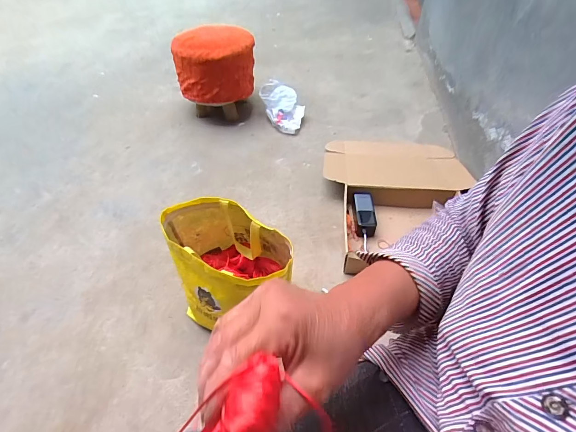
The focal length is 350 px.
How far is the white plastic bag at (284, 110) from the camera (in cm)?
137.6
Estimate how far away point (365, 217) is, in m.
0.996
